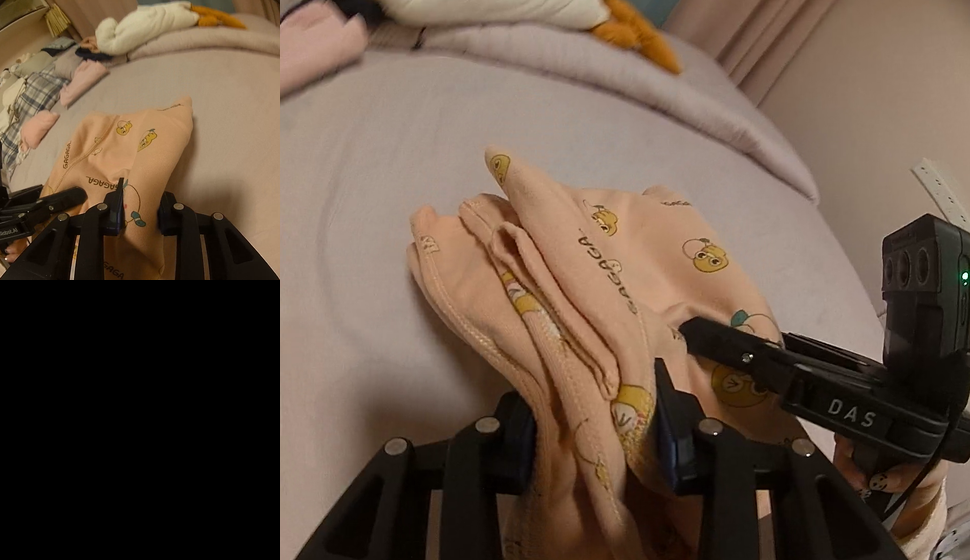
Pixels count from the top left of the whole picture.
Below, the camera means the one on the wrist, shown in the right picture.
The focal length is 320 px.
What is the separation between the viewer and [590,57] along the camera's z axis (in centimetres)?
45.4

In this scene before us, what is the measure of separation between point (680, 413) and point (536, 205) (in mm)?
96

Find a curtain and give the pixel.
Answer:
(782,15)

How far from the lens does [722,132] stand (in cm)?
62.3

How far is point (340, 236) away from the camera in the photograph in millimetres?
151

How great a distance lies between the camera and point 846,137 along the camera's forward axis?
1.041 m

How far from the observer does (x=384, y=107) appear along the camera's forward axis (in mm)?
239

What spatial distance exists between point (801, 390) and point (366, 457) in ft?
0.684

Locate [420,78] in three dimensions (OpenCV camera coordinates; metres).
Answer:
(-0.278, -0.287, 0.300)

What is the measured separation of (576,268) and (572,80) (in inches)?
20.33

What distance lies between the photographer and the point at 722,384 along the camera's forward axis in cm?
14.8

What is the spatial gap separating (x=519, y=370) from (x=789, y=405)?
0.347 feet

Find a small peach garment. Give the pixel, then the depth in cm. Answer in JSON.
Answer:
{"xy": [602, 284], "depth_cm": 10.6}

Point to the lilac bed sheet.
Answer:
[321,259]

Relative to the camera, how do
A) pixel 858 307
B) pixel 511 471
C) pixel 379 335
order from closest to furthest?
1. pixel 511 471
2. pixel 379 335
3. pixel 858 307

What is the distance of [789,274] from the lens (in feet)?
1.458

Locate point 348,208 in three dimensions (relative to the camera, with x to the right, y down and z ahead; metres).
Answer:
(-0.208, -0.058, 0.164)

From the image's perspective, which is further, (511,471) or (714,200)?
(714,200)

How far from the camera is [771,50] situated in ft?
3.823

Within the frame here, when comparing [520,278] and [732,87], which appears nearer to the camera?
[520,278]
